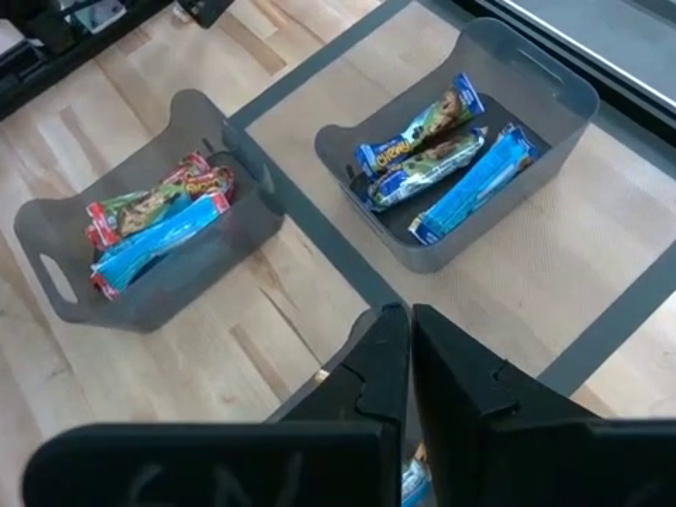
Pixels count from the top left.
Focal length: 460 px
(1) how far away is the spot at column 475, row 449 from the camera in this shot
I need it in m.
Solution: 0.064 m
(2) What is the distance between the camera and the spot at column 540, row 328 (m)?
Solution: 0.355 m
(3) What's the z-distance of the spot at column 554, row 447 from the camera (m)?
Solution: 0.043 m
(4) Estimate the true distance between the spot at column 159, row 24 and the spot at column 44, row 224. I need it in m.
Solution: 0.312 m
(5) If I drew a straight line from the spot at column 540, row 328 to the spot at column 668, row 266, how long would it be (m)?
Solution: 0.117 m
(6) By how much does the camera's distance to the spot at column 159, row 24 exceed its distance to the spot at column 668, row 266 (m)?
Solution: 0.238 m
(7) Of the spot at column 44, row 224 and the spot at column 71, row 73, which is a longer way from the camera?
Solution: the spot at column 71, row 73
